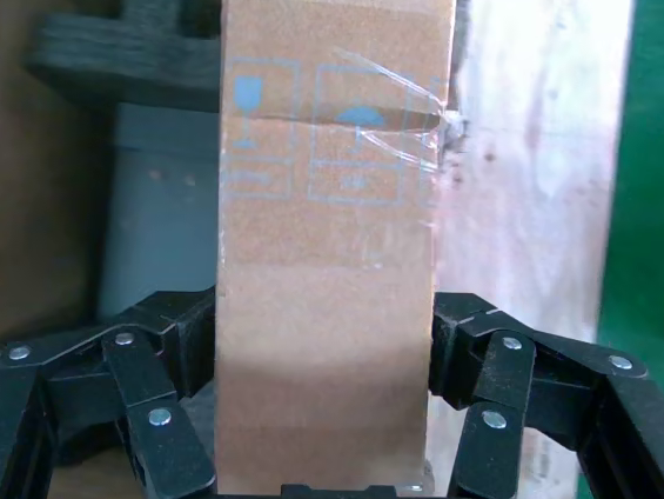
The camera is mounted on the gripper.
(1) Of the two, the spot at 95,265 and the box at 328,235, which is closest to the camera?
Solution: the box at 328,235
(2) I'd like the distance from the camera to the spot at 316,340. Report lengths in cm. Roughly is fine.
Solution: roughly 12 centimeters
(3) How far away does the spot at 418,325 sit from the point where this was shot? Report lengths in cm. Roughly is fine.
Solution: roughly 12 centimeters
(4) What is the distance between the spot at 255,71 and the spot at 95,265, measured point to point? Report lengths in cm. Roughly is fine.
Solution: roughly 45 centimeters
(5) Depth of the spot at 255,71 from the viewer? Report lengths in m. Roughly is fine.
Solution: roughly 0.11 meters
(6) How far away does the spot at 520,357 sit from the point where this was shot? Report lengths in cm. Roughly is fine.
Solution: roughly 11 centimeters
